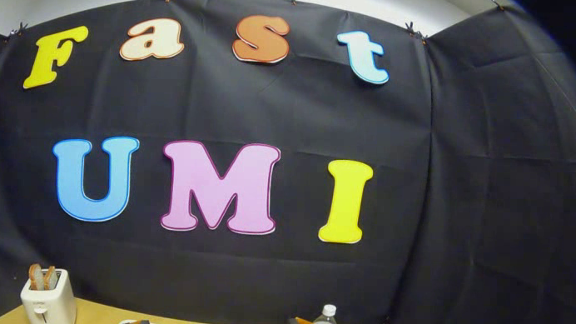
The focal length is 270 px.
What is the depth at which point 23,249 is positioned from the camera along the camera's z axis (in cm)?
61.2

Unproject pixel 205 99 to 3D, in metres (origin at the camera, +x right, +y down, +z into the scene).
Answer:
(-0.246, -0.233, 0.814)

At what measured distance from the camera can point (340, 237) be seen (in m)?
0.874

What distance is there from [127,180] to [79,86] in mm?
449

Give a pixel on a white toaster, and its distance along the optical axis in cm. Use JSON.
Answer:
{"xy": [49, 304], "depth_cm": 36.3}

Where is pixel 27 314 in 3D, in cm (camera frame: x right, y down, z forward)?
(-61.4, 39.0, 31.9)

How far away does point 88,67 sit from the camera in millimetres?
735

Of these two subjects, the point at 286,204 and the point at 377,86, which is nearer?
the point at 286,204

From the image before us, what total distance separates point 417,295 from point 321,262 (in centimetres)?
43.6

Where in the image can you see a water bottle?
(325, 316)

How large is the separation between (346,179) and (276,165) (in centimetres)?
24.0

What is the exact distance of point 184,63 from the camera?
80.7 cm

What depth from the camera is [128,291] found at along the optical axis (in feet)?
2.285

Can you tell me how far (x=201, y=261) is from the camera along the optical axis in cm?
76.4

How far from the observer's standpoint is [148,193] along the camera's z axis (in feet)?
2.473

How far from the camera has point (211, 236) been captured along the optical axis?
30.94 inches

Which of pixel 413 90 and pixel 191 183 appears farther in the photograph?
pixel 413 90

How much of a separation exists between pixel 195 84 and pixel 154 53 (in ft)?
0.695
